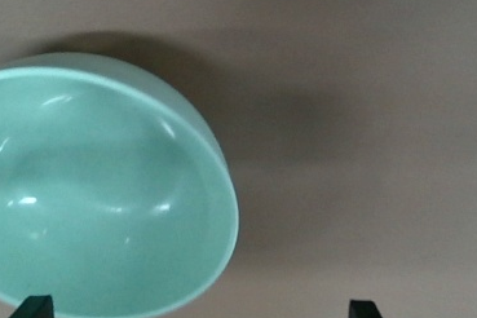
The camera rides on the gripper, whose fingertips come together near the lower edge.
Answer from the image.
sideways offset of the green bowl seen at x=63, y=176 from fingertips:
left by 7.4 cm
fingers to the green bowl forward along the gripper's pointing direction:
8.4 cm
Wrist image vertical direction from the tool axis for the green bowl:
up
